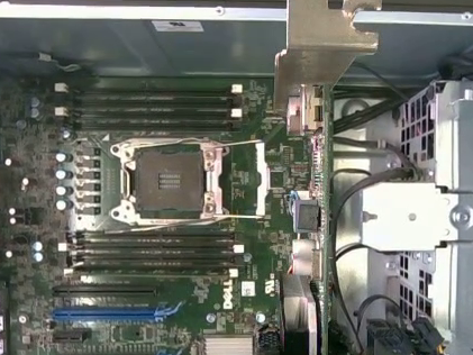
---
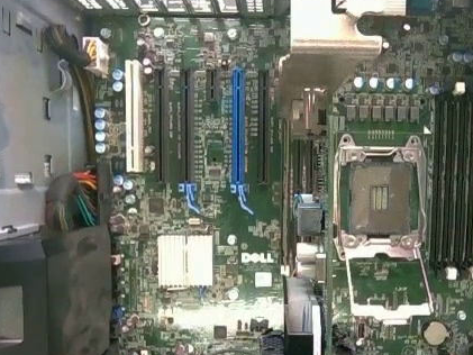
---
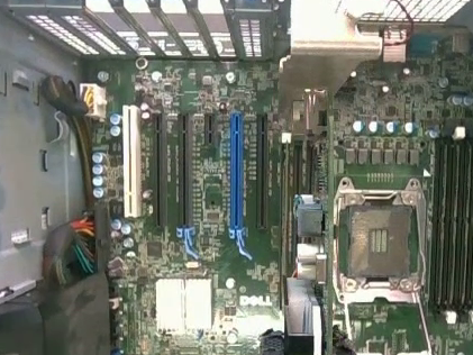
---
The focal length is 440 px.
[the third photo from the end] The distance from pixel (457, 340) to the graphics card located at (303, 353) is 20.5 centimetres.
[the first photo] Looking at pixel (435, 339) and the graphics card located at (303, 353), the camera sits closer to the graphics card located at (303, 353).
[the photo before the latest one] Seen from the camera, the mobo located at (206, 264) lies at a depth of 36.0 centimetres.
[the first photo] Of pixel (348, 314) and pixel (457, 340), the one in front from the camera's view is pixel (457, 340).
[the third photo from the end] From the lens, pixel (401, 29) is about 25.7 centimetres away.
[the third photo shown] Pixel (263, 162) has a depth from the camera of 35.5 centimetres.
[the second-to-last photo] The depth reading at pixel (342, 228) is 35.4 centimetres.
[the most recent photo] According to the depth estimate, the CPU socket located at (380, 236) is 34.8 centimetres from the camera.
